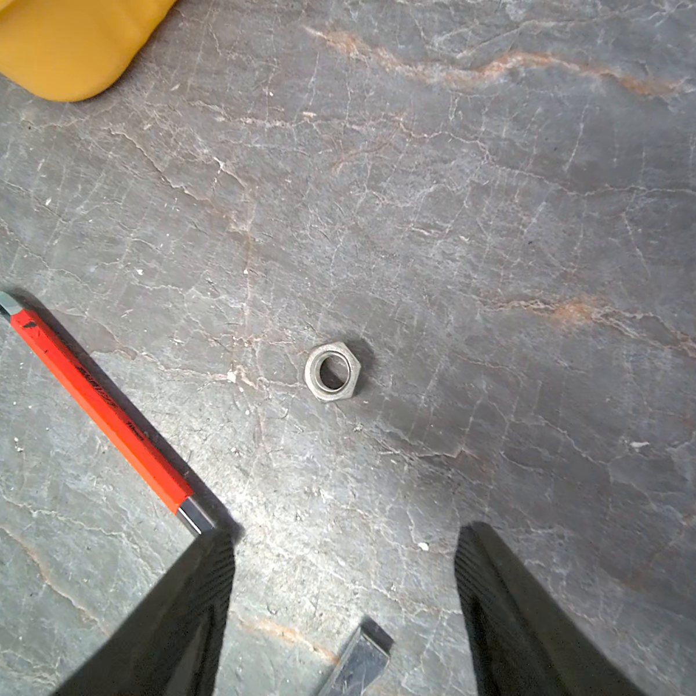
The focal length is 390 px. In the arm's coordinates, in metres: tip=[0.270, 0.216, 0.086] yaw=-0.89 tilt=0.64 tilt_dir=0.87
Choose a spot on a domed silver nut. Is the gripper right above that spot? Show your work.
Domed silver nut: pixel (331, 373)
Going straight down, the gripper lands at: (371, 494)
Error right in the picture: about -0.018 m
Error up in the picture: about 0.049 m
Picture right, in the arm's axes = (cos(yaw), sin(yaw)) = (cos(-0.89), sin(-0.89)) = (0.629, -0.777)
Picture up, in the arm's axes = (-sin(yaw), cos(yaw)) = (0.777, 0.629)
Move = error right * picture right + error up * picture up = -0.018 * (0.629, -0.777) + 0.049 * (0.777, 0.629) = (0.027, 0.045) m
New position = tip + move = (0.270, 0.216) + (0.027, 0.045) = (0.297, 0.261) m
Distance to move = sqrt(0.027^2 + 0.045^2) = 0.052 m
Lined up (within 0.02 m)? 0.052 >= 0.02, so no
